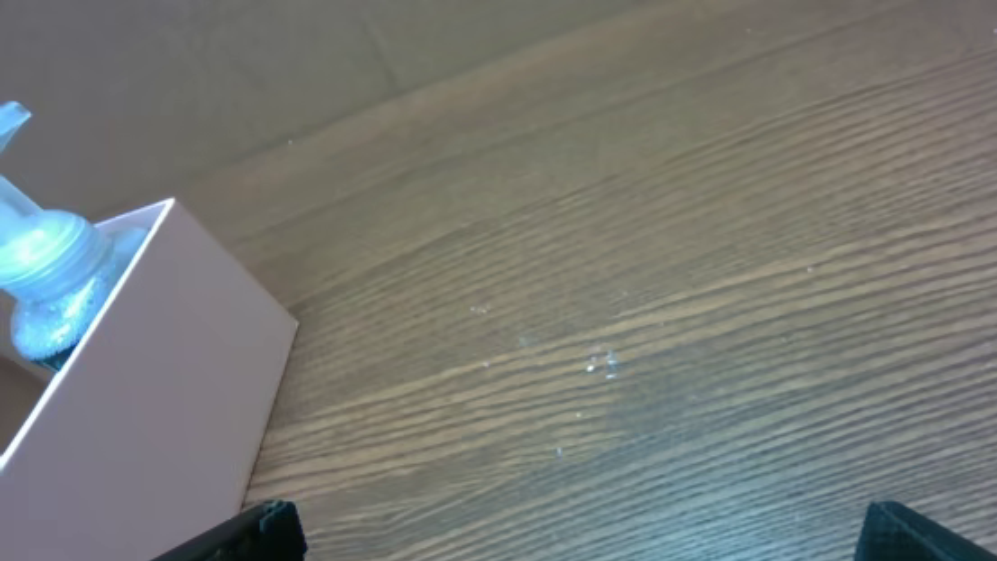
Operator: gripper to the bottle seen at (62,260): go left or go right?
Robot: Confirmed: left.
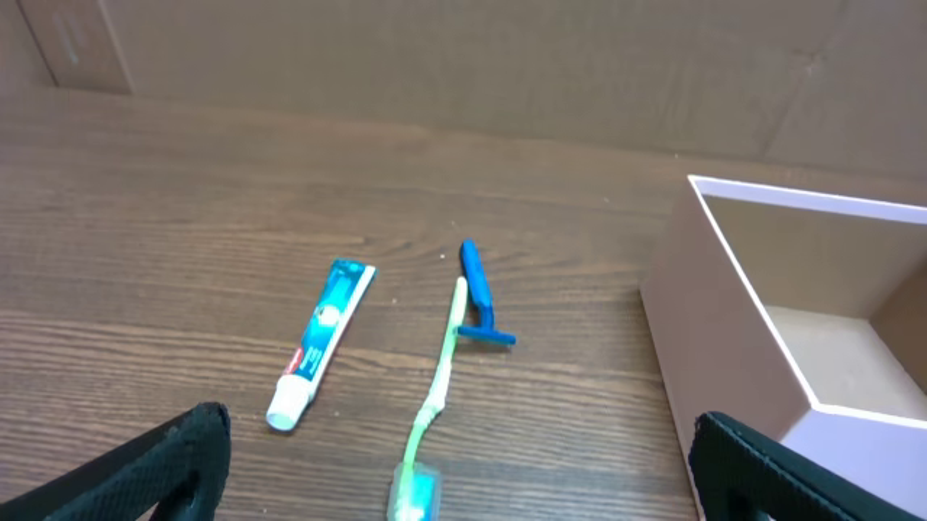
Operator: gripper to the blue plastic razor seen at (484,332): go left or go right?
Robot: Confirmed: right.
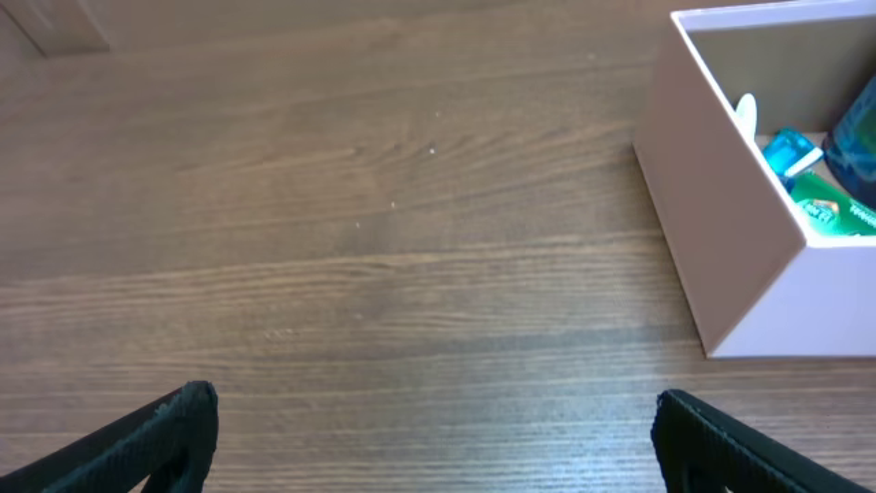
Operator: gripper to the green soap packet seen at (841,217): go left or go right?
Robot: Confirmed: right.
